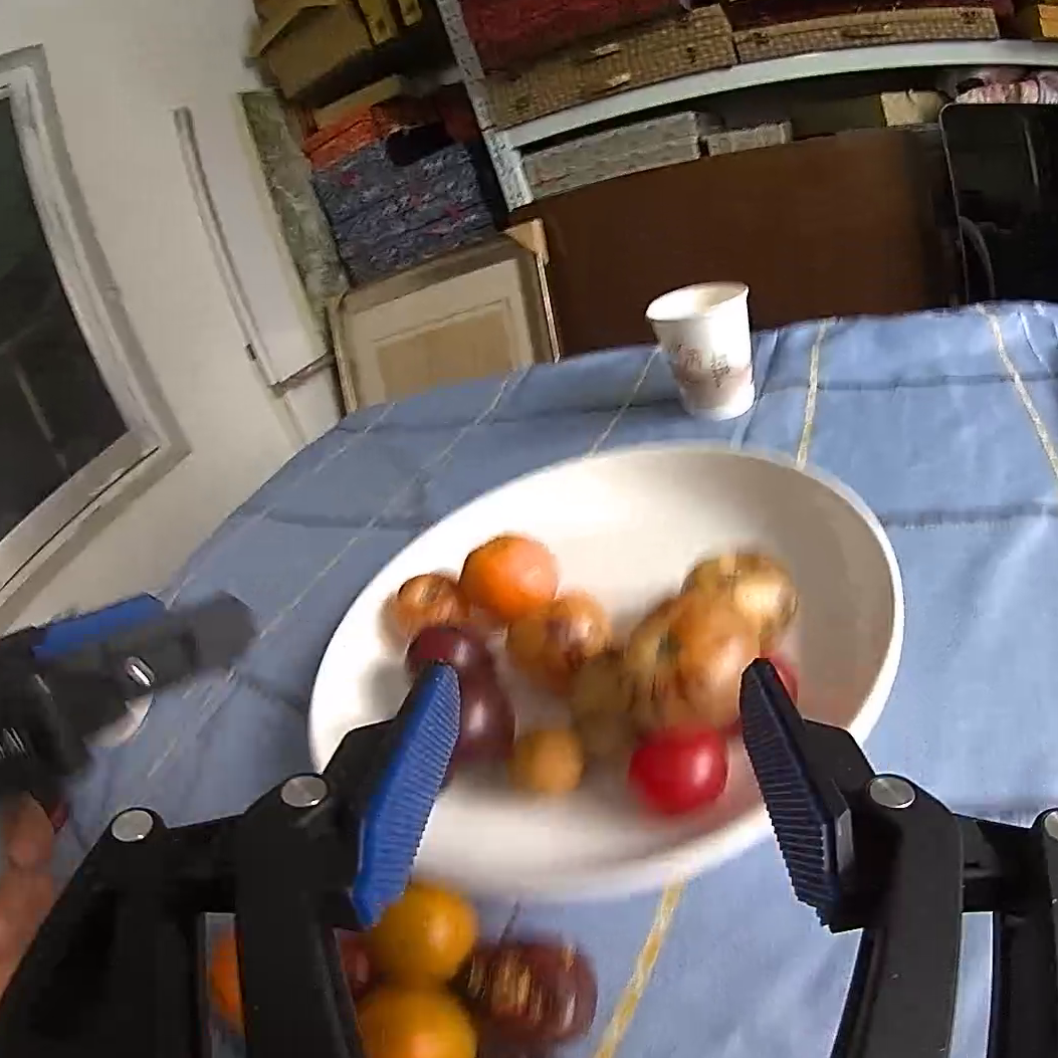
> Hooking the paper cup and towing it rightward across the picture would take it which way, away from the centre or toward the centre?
Away from the centre.
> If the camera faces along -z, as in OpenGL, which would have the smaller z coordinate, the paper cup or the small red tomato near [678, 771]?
The paper cup.
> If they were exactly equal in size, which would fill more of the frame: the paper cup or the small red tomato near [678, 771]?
The small red tomato.
